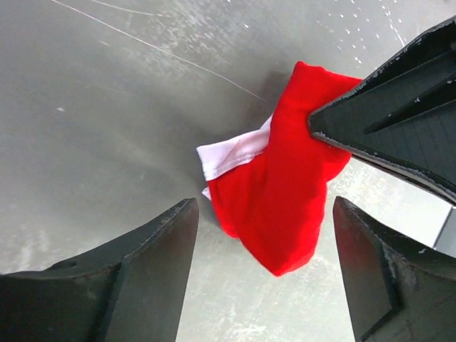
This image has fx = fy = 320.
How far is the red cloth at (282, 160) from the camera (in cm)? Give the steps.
Physical size ≈ 10.7 cm
Endpoints: (248, 249), (318, 67)
Size in the image = sqrt((318 - 248)^2 + (249 - 67)^2) = 195 px
Distance = focal length * physical size / size in the image = 320 * 10.7 / 195 = 17.6 cm
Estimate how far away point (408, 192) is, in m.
0.299
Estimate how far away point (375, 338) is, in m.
0.093
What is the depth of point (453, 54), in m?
0.126
